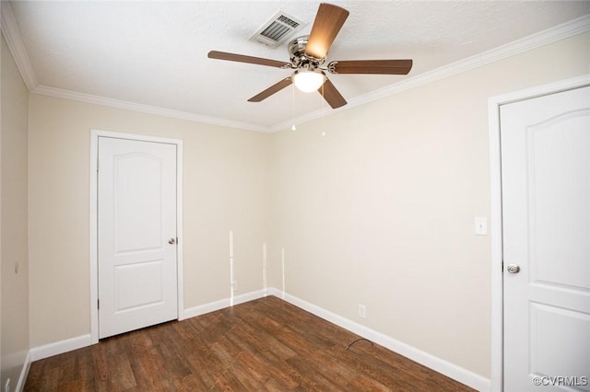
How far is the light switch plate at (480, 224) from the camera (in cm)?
206.8
